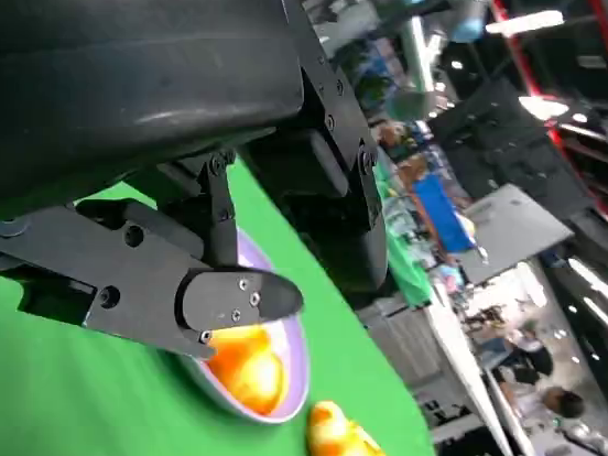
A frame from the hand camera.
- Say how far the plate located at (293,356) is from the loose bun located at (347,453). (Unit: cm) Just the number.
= 10.3
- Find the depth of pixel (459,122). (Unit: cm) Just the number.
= 240.3
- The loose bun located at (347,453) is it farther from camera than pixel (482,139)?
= No
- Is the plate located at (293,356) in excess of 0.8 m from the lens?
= No
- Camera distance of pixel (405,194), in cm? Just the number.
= 129.1
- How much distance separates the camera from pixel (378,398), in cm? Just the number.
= 65.3
